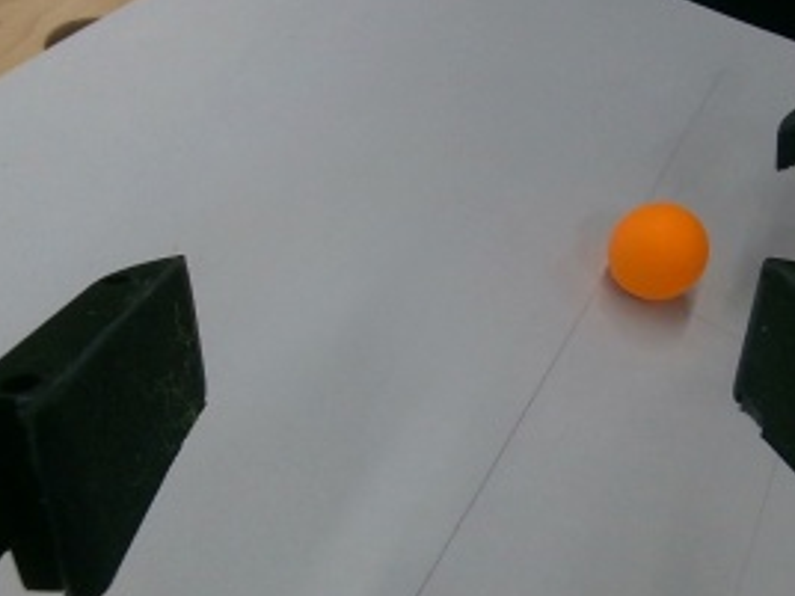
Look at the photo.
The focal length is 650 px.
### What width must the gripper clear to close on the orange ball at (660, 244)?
0.038 m

